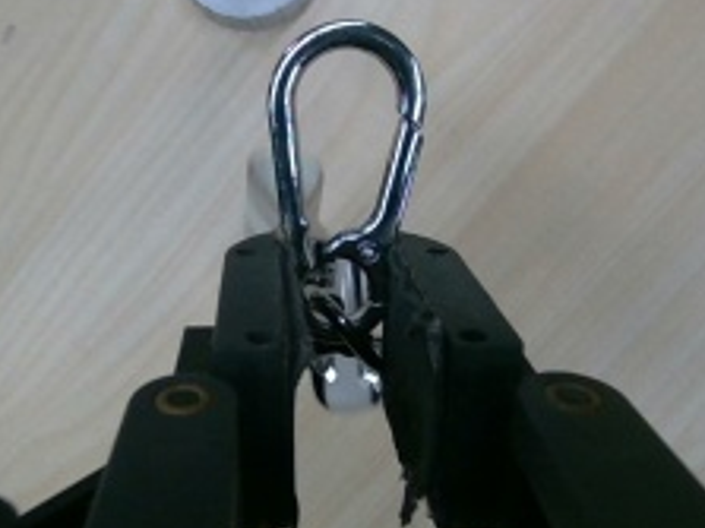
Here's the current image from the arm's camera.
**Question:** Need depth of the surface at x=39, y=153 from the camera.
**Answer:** 286 millimetres from the camera.

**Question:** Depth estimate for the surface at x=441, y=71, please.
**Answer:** I'd estimate 284 millimetres.

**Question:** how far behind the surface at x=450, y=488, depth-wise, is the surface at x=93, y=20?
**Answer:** Around 201 millimetres deeper.

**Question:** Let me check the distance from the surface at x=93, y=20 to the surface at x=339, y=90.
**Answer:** Close to 112 millimetres.

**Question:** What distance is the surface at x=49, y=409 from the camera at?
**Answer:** 290 millimetres.

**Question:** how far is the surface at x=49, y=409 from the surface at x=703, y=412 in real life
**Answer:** Estimated: 272 millimetres.

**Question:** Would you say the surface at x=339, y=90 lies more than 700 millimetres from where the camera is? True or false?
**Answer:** False.

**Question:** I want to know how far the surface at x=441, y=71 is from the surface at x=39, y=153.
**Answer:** Best guess: 175 millimetres.

